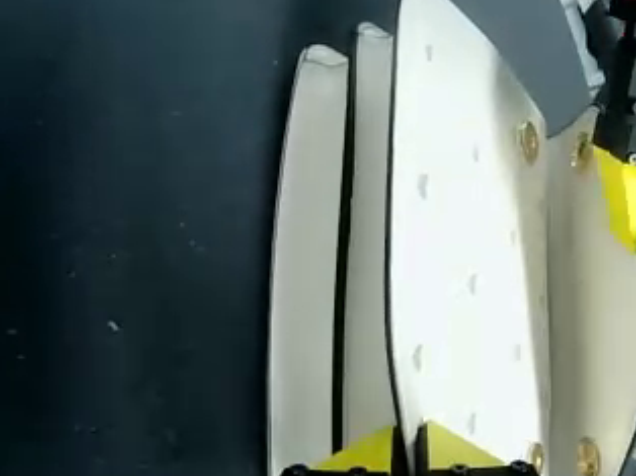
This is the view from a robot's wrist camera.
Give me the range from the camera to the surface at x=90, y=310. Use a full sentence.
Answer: From the viewpoint of this photo, the surface at x=90, y=310 is 10.7 centimeters away.
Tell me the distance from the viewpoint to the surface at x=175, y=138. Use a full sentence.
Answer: From the lens, the surface at x=175, y=138 is about 13.2 centimeters away.
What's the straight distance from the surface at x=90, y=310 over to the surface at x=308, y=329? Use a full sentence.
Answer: The distance of the surface at x=90, y=310 from the surface at x=308, y=329 is about 7.1 centimeters.
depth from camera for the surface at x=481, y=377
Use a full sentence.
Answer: The camera sees the surface at x=481, y=377 at a depth of 13.1 centimeters.
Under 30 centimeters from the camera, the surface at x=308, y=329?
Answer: yes
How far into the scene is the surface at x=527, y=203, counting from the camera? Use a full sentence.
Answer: The range from the camera to the surface at x=527, y=203 is 17.7 centimeters.
